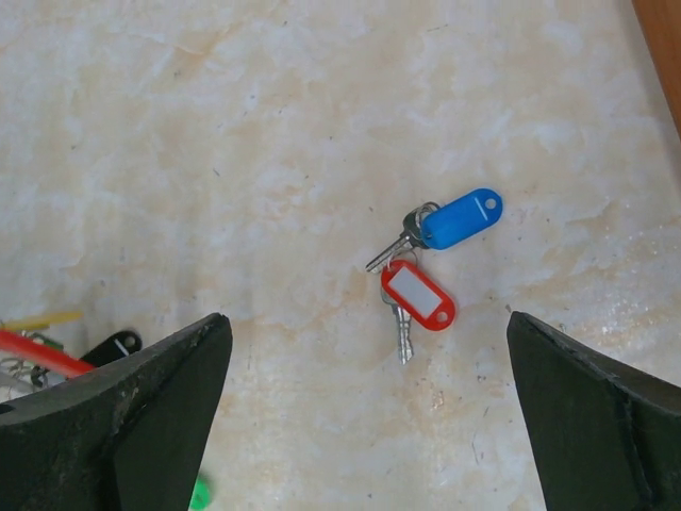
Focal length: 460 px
Please verify whether the lens is less than 500 mm from the blue key at (460, 218). (yes/no)
(Use can't see it if it's out of view.) Yes
Locate a red key with one point. (Use can't see it if it's out of view.) (418, 295)
